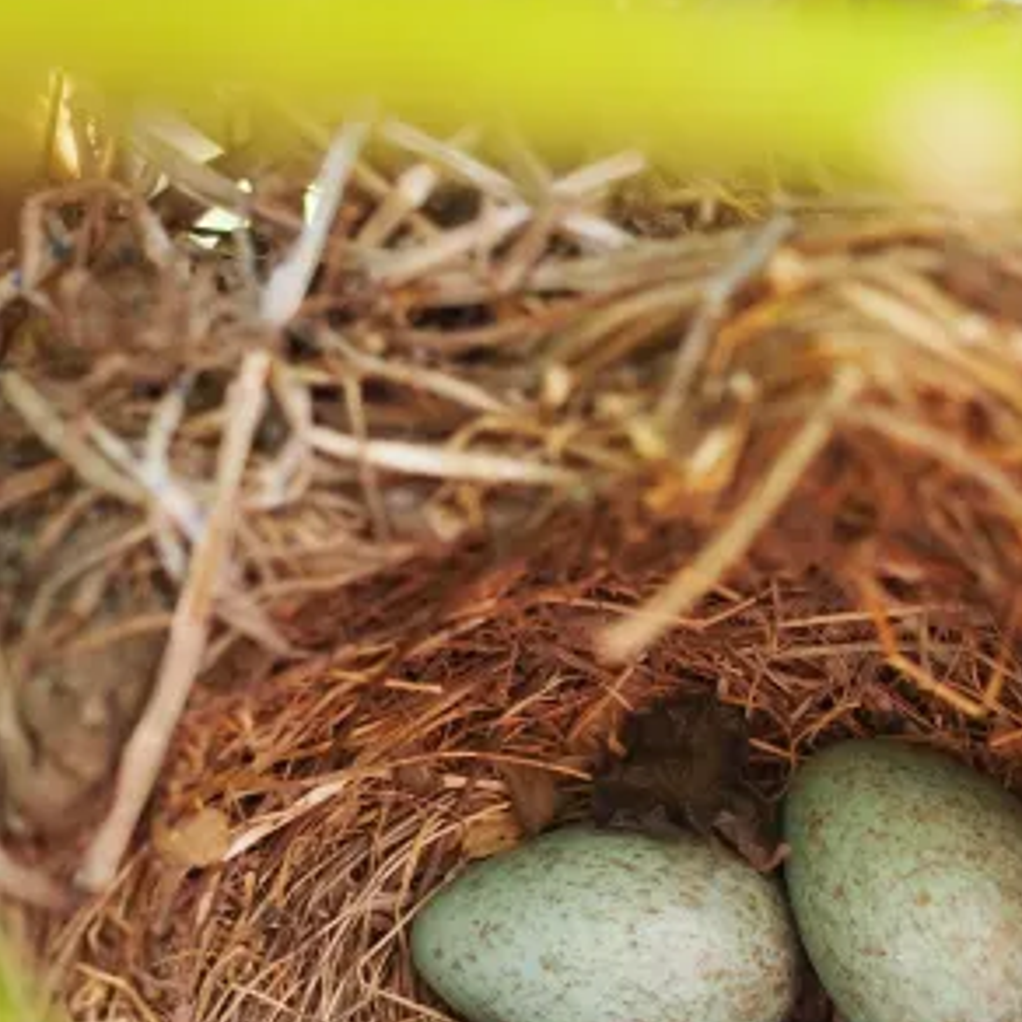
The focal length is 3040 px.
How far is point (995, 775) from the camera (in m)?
0.235
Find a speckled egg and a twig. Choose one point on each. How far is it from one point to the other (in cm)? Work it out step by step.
Speckled egg: at (614, 953), depth: about 23.0 cm
Twig: at (183, 635), depth: about 19.0 cm
Gap in the image plane: about 3.4 cm
Depth gap = 23.0 - 19.0 = 4.0 cm
Total distance = sqrt(gap in the image plane^2 + depth gap^2) = sqrt(3.4^2 + 4.0^2) = 5.2 cm
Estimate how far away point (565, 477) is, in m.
0.192
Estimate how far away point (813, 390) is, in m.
0.187
